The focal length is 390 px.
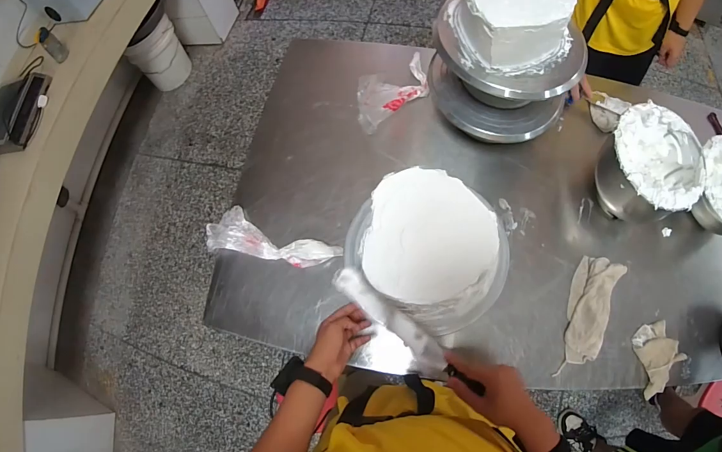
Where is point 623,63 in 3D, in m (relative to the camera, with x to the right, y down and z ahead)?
(0.819, -0.488, 0.951)

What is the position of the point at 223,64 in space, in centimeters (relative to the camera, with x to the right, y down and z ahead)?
(-77.3, -85.2, 193.0)

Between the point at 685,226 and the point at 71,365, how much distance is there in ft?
8.275

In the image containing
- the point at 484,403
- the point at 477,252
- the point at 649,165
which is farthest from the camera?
the point at 649,165

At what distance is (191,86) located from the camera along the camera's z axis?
75.83 inches

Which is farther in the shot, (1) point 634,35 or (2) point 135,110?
(2) point 135,110

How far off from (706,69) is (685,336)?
1981mm

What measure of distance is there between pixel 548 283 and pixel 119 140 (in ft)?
6.869

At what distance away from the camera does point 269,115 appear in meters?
0.940

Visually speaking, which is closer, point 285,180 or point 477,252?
point 477,252

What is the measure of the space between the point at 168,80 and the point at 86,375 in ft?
5.232

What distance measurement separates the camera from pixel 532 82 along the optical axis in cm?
58.2

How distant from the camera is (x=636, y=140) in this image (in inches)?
24.49

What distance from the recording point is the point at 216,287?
2.785ft

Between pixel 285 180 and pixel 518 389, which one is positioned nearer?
pixel 518 389

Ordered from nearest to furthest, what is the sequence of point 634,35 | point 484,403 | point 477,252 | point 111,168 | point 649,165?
point 484,403 < point 477,252 < point 649,165 < point 634,35 < point 111,168

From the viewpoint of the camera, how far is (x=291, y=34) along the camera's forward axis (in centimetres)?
194.7

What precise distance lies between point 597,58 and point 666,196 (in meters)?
0.621

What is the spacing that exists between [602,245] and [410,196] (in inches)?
19.61

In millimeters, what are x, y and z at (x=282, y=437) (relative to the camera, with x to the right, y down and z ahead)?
(-115, 298, 488)

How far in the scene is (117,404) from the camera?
1.457 meters

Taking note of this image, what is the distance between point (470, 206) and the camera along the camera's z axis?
1.926ft

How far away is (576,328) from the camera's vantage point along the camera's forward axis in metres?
0.697
